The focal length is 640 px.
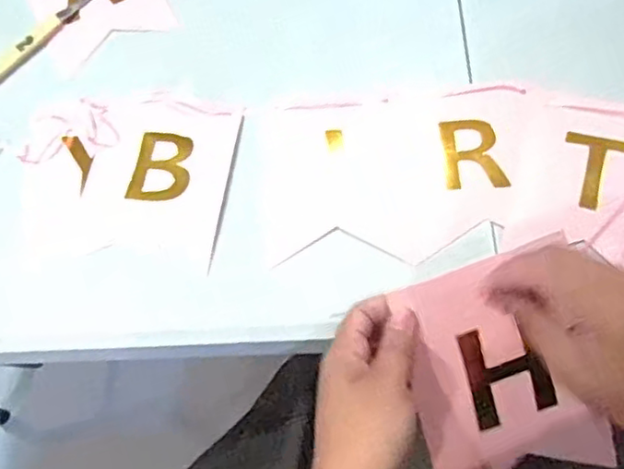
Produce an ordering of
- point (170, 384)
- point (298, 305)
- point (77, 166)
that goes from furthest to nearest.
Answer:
point (170, 384), point (77, 166), point (298, 305)

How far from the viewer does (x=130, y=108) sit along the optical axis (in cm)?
57.2

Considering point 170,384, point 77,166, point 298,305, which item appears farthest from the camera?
point 170,384

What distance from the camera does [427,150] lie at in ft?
1.743

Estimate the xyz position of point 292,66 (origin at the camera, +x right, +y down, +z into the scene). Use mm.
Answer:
(-18, -154, 582)

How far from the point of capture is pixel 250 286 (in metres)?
0.504

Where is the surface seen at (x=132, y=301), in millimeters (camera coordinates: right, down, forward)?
(-141, 52, 506)

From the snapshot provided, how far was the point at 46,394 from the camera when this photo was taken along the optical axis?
1190 mm

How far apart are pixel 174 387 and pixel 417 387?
85.0 centimetres

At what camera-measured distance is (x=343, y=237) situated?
50.8 cm

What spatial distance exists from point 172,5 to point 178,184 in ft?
0.673

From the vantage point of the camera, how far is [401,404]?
1.072 ft

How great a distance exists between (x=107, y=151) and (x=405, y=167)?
25.9 cm

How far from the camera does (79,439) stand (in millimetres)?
1182

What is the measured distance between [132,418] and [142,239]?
0.748 metres

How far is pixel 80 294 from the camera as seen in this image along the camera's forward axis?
51.1 centimetres

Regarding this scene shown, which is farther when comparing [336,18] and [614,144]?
[336,18]

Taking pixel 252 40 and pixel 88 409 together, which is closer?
pixel 252 40

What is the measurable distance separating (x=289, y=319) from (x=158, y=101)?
9.26 inches

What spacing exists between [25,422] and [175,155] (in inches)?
34.10

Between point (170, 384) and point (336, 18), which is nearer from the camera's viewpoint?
point (336, 18)

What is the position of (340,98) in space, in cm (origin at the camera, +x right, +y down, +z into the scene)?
(2.6, -12.1, 56.5)

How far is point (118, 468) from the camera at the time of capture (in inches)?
45.82
